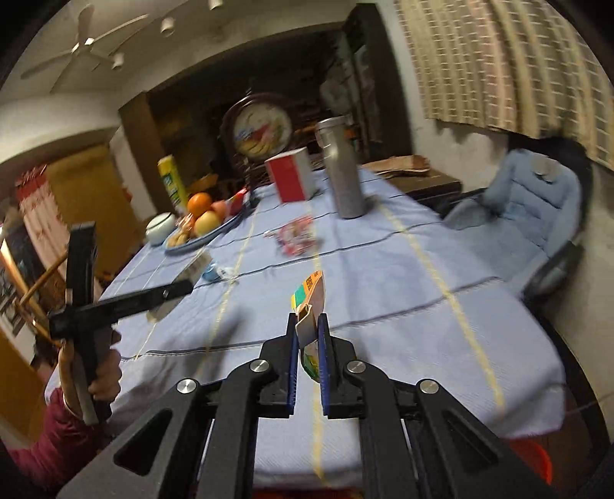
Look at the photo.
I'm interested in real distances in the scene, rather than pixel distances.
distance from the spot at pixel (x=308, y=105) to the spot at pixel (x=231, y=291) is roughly 499 cm
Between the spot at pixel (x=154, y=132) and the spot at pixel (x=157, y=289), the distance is 262 cm.
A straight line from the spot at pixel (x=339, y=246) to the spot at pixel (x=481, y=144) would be 110 cm long.
